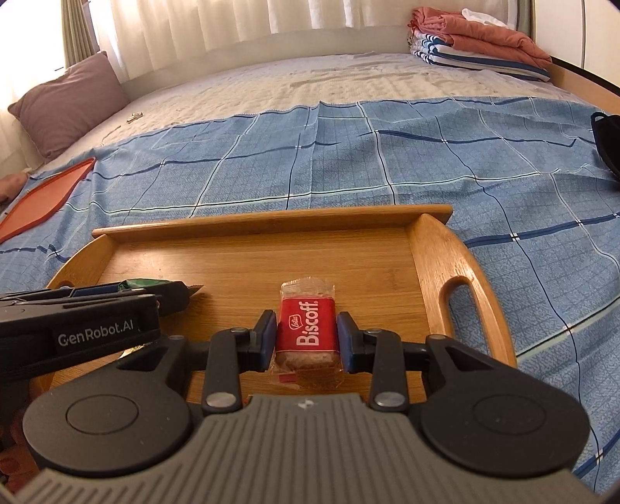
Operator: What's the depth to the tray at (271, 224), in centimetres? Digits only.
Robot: 24.2
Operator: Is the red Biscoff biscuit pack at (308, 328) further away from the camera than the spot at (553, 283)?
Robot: No.
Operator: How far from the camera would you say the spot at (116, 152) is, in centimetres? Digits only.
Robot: 51.8
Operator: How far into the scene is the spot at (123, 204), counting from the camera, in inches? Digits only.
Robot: 13.5
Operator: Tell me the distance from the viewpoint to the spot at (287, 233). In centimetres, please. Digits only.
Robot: 24.3
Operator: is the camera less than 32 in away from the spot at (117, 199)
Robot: Yes.
